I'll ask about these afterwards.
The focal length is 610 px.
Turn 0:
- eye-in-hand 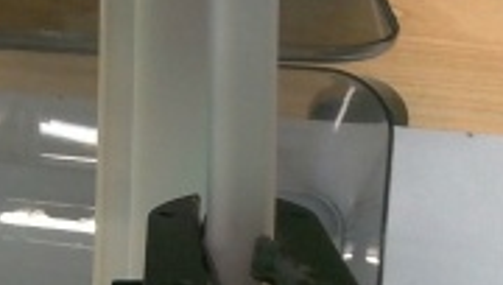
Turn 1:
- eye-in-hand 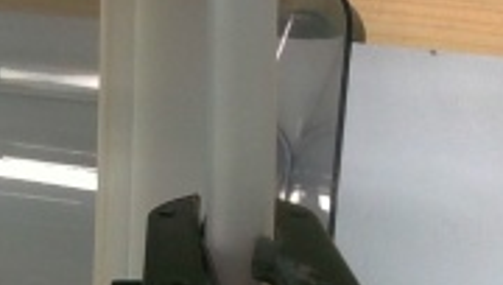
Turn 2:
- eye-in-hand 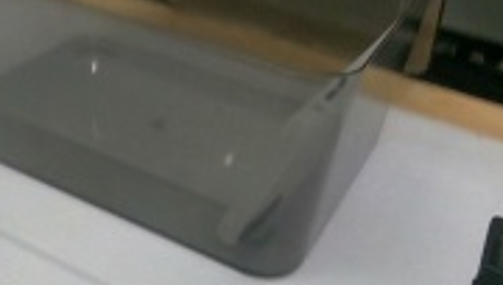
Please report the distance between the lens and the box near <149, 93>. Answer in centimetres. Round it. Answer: Maybe 24 cm.
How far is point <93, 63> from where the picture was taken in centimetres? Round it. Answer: About 25 cm from the camera.
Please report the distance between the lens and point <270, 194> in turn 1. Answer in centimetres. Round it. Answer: Looks like 9 cm.
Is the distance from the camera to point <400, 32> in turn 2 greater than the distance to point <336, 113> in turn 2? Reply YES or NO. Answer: YES
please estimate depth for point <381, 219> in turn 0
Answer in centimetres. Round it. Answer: 18 cm, roughly.
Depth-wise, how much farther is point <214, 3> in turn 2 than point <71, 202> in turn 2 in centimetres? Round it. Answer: My estimate is 12 cm.
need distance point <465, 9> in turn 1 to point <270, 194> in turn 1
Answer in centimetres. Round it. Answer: ~24 cm
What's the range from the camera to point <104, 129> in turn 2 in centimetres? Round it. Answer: The camera is 26 cm from point <104, 129> in turn 2.
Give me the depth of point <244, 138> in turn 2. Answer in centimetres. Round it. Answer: I'd estimate 23 cm.
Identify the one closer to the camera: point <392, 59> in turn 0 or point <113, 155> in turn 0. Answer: That would be point <113, 155> in turn 0.
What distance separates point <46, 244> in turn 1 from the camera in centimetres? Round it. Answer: The depth is 23 cm.
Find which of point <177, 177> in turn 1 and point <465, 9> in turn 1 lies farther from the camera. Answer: The more distant is point <465, 9> in turn 1.
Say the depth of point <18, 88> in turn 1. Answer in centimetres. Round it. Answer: Looks like 25 cm.
